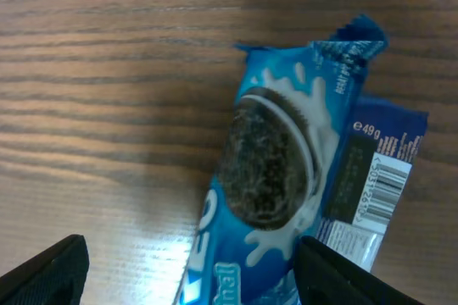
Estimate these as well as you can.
[request] How big is the gap between the gripper tips and the blue foil snack packet at pixel (x=300, y=87)?
(A) 33 millimetres
(B) 68 millimetres
[reply] B
